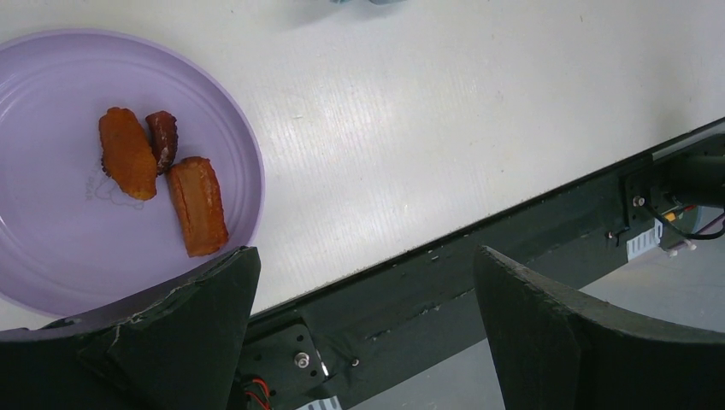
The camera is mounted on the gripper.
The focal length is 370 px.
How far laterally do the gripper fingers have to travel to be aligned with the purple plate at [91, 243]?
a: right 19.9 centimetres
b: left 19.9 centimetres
b

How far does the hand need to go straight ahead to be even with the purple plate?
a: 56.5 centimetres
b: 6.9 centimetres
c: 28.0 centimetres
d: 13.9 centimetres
b

